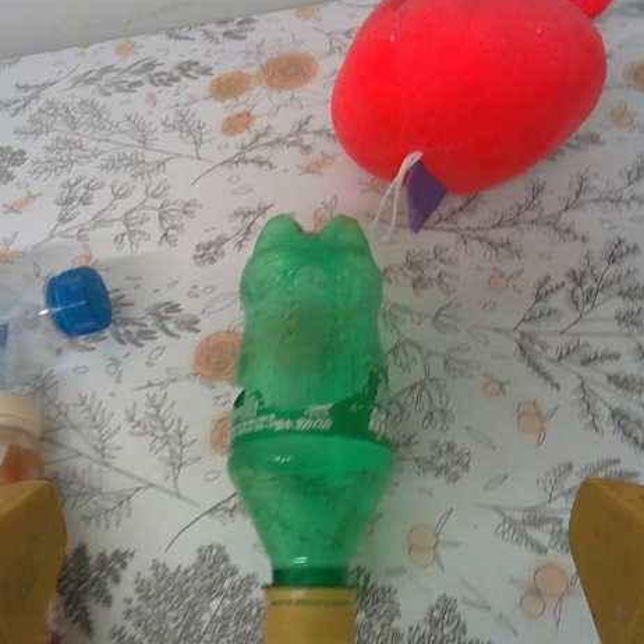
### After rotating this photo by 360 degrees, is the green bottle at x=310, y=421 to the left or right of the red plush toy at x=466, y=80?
left

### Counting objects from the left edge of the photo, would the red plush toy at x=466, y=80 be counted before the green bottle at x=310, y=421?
no

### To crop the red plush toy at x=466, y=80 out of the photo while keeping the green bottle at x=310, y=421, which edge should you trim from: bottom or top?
top

